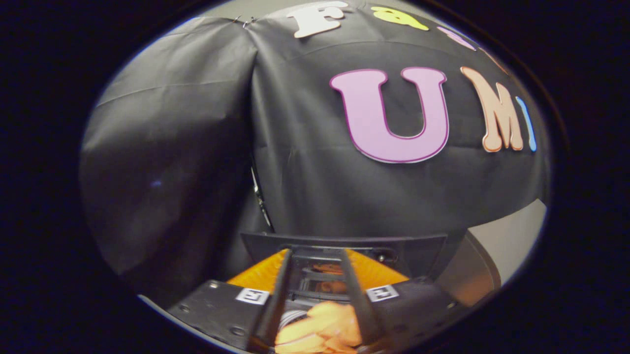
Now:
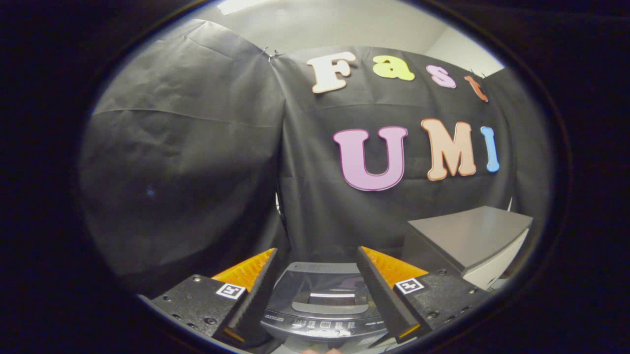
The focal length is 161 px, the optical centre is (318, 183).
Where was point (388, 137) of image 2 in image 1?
[418, 80]
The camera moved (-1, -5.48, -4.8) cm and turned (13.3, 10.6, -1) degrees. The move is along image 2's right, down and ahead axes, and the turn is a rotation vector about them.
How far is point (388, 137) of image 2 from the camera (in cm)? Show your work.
Match in image 1: (418, 80)
Lens distortion: too large to triangulate
Depth ≈ 42.3 cm
